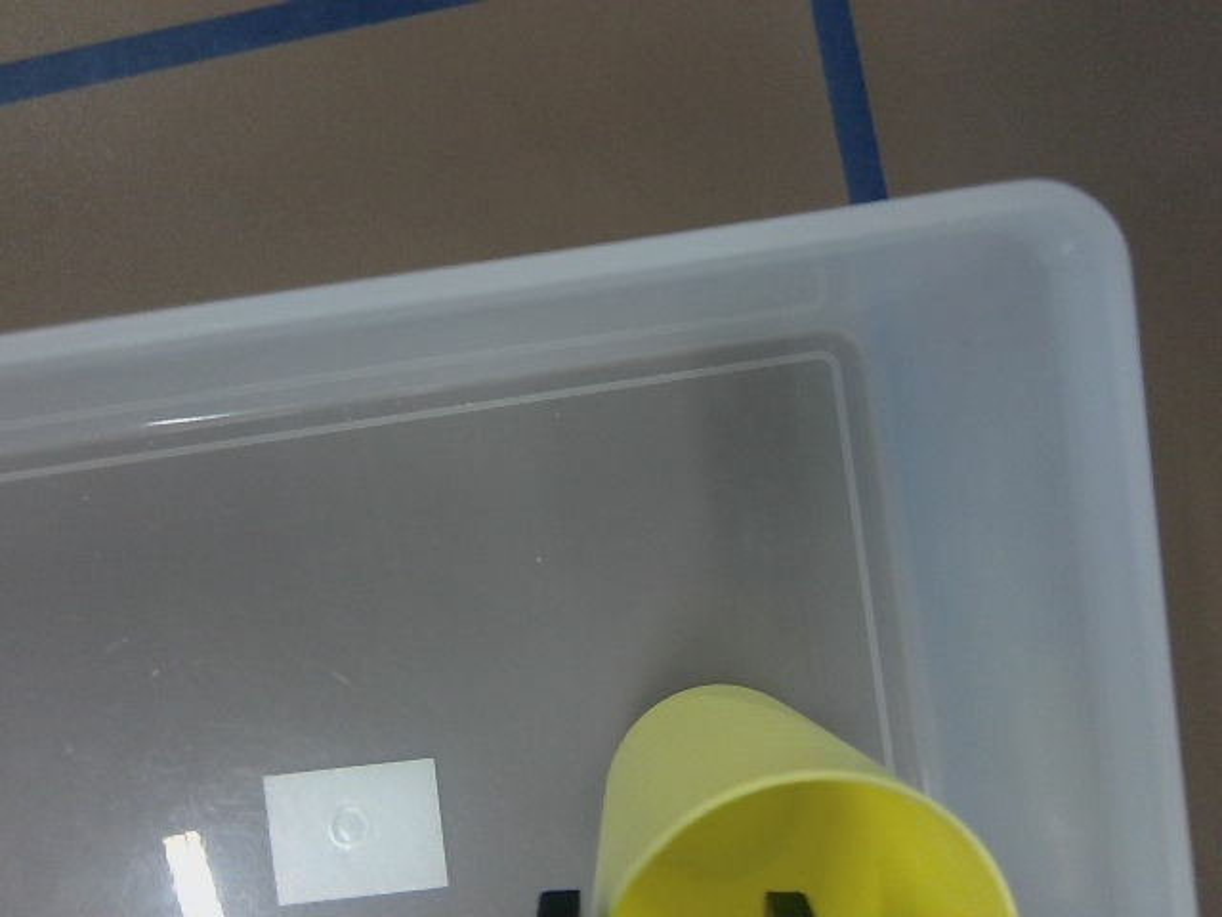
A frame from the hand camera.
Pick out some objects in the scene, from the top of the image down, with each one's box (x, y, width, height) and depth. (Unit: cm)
clear plastic bin: [0, 183, 1195, 734], 23.4 cm
yellow plastic cup: [594, 686, 422, 231], 16.2 cm

